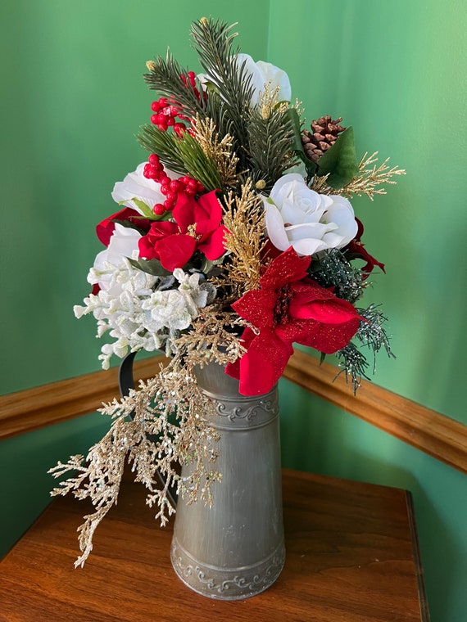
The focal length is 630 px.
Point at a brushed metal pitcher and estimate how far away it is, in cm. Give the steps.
Location: (238, 499)
Endpoints: (225, 599), (237, 381)
Size in pixels = √((237 - 225)² + (599 - 381)²) = 218 px
Real size ≈ 23.3 cm
Distance = focal length · real size / size in pixels = 630 · 23.3 / 218 = 67.3 cm
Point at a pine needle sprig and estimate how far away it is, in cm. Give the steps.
Location: (224, 78)
Endpoints: (209, 20), (245, 167)
Size in pixels = √((245 - 209)² + (167 - 20)²) = 151 px
Real size ≈ 14.8 cm
Distance = focal length · real size / size in pixels = 630 · 14.8 / 151 = 61.7 cm
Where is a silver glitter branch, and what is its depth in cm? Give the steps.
Location: (146, 450)
Endpoints: (75, 561), (201, 394)
Size in pixels = √((201 - 75)² + (561 - 394)²) = 209 px
Real size ≈ 18.4 cm
Distance = focal length · real size / size in pixels = 630 · 18.4 / 209 = 55.5 cm
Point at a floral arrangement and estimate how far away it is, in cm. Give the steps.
Location: (223, 263)
Endpoints: (79, 562), (284, 75)
Size in pixels = √((284 - 79)² + (562 - 75)²) = 528 px
Real size ≈ 48.8 cm
Distance = focal length · real size / size in pixels = 630 · 48.8 / 528 = 58.2 cm
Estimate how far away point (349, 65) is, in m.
0.848
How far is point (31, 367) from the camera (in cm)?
86.7
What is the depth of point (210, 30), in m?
0.602
